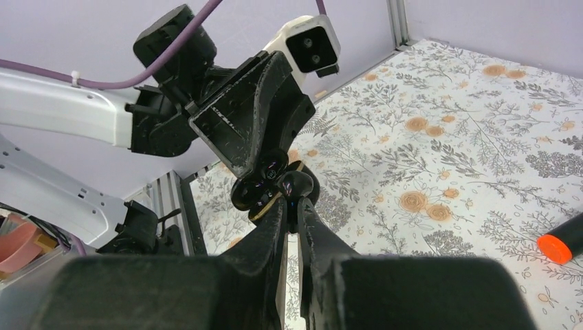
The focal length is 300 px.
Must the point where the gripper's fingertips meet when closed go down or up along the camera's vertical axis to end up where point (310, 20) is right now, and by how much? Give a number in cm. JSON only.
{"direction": "up", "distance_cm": 15.1}

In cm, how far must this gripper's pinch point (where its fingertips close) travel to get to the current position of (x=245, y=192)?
5.8

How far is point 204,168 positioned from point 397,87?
1.669ft

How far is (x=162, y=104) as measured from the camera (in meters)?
0.327

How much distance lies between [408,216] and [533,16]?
425 millimetres

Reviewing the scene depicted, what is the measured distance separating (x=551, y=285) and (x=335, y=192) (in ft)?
0.994

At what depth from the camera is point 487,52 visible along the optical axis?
635 mm

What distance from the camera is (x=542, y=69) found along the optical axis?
546 millimetres

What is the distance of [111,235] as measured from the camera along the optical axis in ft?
1.372

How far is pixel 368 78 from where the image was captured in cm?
74.0

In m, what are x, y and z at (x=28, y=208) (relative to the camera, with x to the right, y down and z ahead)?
(-0.328, 0.050, 0.363)

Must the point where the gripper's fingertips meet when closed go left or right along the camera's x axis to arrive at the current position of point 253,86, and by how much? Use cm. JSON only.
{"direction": "left", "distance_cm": 3.4}

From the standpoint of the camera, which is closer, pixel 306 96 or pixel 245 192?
pixel 245 192

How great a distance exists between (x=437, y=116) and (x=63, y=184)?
0.613 meters

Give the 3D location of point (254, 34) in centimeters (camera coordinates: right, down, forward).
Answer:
(-9.1, -31.0, 68.4)

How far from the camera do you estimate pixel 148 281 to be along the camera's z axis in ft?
0.106

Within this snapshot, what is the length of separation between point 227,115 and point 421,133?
417mm

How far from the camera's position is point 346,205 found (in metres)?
0.497

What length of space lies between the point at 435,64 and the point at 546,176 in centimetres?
36.7

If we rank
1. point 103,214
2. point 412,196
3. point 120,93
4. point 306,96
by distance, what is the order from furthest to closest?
1. point 412,196
2. point 103,214
3. point 120,93
4. point 306,96

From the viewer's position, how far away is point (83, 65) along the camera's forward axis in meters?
0.586

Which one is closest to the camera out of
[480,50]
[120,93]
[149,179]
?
[120,93]

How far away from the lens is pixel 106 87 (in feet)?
1.057

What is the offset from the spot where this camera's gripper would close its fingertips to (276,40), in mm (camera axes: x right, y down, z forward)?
(-16, -137, 126)

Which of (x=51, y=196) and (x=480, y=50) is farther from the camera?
(x=480, y=50)

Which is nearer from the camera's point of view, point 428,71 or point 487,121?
point 487,121

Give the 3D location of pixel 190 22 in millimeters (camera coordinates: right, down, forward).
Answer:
(-92, -130, 263)
